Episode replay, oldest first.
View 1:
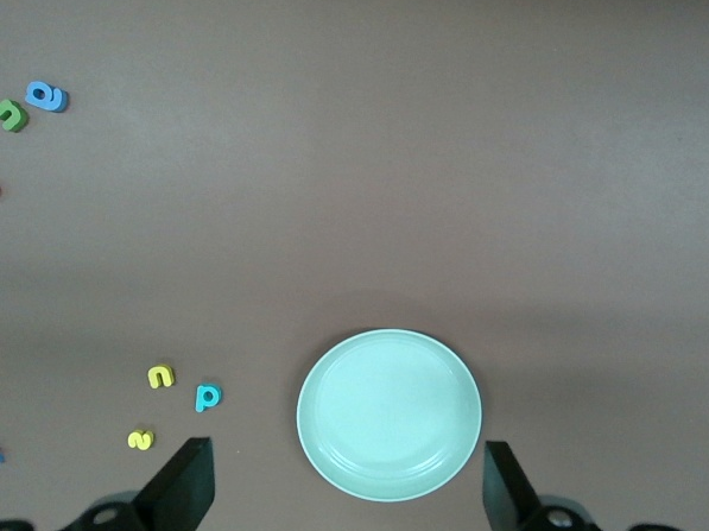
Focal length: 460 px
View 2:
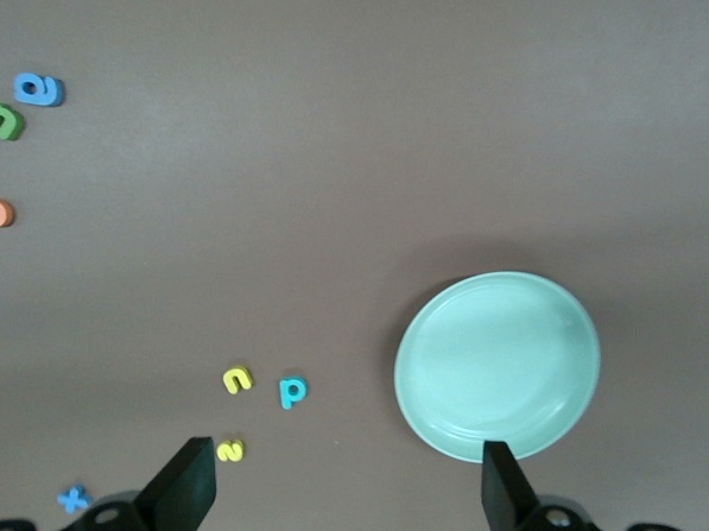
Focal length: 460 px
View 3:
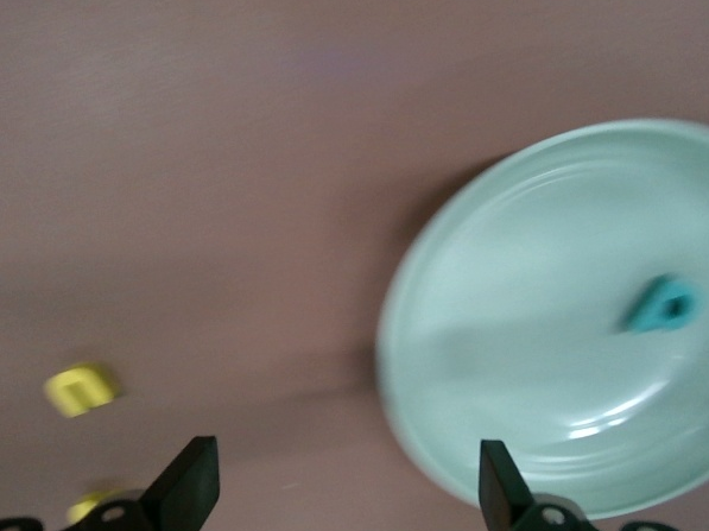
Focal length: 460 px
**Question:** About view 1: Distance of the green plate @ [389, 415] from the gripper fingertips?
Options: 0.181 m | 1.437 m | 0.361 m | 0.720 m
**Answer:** 0.361 m

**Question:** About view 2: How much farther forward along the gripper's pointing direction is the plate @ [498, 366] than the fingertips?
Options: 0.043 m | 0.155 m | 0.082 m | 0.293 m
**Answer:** 0.293 m

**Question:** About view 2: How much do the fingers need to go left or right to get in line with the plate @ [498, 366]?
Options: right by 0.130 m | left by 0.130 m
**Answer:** right by 0.130 m

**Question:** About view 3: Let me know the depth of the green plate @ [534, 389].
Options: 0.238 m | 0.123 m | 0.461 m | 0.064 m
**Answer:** 0.238 m

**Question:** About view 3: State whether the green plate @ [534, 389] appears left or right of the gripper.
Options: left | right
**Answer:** right

